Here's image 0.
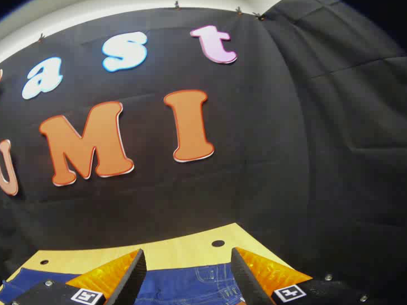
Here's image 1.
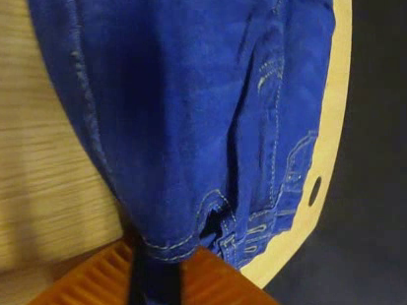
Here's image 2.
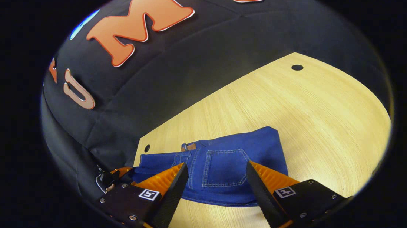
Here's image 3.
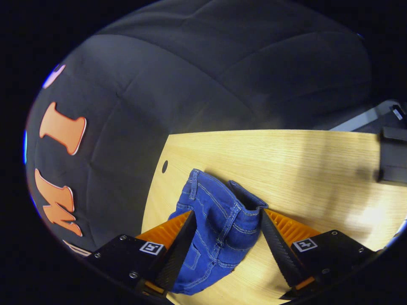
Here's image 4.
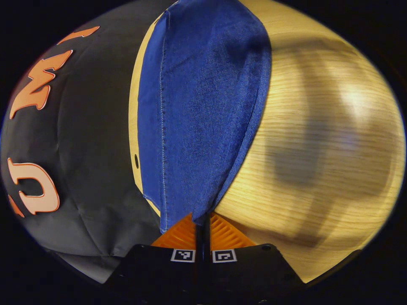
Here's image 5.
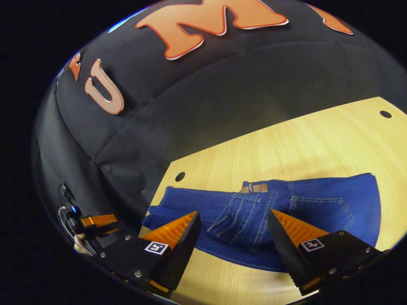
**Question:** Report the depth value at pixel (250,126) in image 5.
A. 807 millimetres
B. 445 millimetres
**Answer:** B.

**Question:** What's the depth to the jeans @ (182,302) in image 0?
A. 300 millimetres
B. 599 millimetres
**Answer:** A.

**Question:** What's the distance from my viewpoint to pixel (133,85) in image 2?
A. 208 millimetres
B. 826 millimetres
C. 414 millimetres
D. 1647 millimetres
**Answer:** C.

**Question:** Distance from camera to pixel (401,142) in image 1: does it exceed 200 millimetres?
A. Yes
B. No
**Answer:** A.

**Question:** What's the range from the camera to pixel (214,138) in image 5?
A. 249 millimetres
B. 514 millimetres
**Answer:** B.

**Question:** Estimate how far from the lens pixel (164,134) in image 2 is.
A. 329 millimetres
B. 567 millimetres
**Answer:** B.

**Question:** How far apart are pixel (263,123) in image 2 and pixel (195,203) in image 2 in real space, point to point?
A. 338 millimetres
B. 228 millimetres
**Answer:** A.

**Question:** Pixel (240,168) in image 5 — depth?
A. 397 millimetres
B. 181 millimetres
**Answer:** A.

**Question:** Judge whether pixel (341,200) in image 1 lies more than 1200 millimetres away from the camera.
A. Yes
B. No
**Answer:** B.

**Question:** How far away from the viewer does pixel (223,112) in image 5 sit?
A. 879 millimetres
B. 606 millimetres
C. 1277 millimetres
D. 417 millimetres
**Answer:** D.

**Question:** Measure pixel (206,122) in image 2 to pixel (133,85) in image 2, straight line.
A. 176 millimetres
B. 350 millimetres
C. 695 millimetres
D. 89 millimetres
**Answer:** B.

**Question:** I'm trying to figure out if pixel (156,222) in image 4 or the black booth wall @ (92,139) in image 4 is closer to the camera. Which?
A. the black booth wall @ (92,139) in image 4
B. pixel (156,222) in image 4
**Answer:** A.

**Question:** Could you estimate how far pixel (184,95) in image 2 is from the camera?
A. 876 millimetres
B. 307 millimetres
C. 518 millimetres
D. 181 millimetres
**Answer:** C.

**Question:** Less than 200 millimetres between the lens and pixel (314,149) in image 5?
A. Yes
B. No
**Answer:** B.

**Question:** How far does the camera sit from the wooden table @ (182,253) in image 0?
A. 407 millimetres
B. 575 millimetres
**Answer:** B.

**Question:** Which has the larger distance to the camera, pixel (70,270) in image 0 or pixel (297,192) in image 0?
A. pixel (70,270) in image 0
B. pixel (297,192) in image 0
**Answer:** B.

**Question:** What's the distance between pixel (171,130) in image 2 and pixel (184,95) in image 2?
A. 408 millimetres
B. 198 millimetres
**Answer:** B.

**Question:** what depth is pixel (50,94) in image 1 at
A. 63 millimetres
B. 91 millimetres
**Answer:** B.

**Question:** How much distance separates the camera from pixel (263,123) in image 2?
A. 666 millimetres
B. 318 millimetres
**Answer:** B.

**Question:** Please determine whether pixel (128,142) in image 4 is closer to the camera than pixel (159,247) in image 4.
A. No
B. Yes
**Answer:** A.

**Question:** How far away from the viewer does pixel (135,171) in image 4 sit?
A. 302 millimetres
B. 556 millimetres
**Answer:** B.

